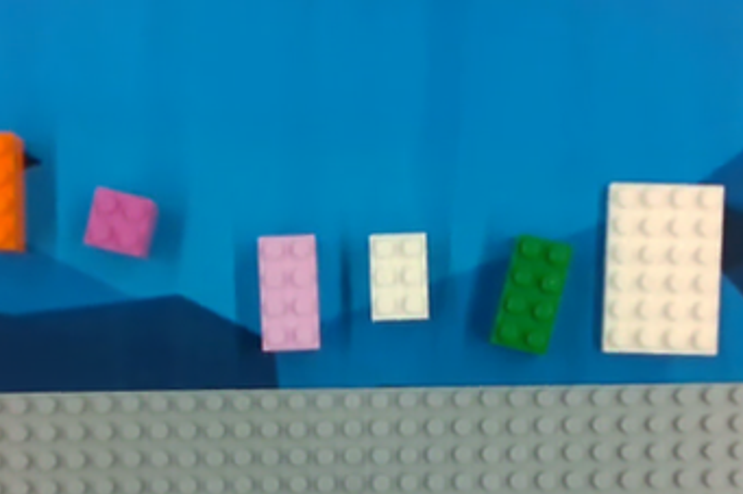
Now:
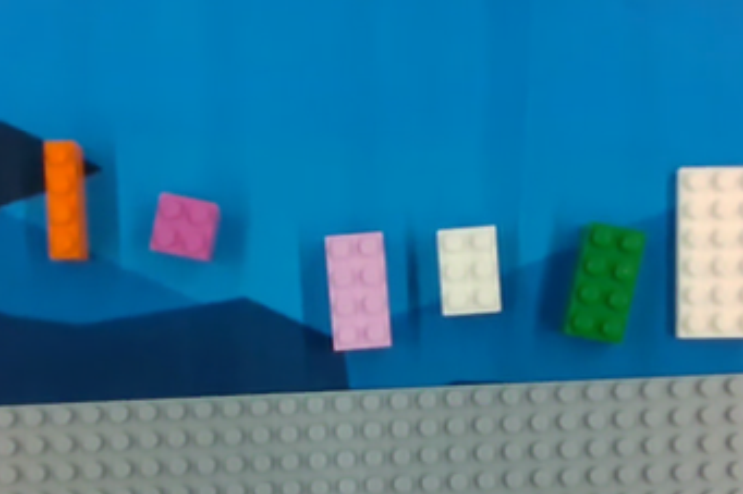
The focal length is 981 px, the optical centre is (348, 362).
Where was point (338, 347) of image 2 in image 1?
[267, 347]
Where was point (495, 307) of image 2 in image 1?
[422, 314]
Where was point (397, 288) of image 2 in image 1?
[329, 291]
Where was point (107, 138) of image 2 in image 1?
[48, 131]
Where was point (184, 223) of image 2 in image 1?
[119, 218]
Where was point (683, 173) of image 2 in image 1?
[614, 188]
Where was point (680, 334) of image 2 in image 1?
[606, 347]
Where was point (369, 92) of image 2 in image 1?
[308, 97]
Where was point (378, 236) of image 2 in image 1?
[310, 239]
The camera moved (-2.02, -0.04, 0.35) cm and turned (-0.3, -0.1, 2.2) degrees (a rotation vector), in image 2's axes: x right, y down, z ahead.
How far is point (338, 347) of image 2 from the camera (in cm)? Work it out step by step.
Same point in image 1: (267, 347)
Lens distortion: small
With the camera's turn undone = (267, 347) rotated by (0.3, 0.1, -2.2) degrees = (268, 345)
Shift in x = 268 - 338 = -70 px
Pixels from centre = 268 - 348 = -80 px
Depth = (focal length * move right - pixels from centre * move ahead) / shift = (981 * (-2.02) - (-80) * 0.35) / (-70) = (-1981.62 - (-28)) / (-70) = -1953.62 / (-70) = 27.9 cm
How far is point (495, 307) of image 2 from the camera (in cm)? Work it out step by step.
Same point in image 1: (422, 314)
Lens distortion: small
With the camera's turn undone = (422, 314) rotated by (0.3, 0.1, -2.2) degrees = (422, 306)
Shift in x = 422 - 495 = -73 px
Pixels from centre = 422 - 348 = 74 px
Depth = (focal length * move right - pixels from centre * move ahead) / shift = (981 * (-2.02) - 74 * 0.35) / (-73) = (-1981.62 - 25.9) / (-73) = -2007.52 / (-73) = 27.5 cm
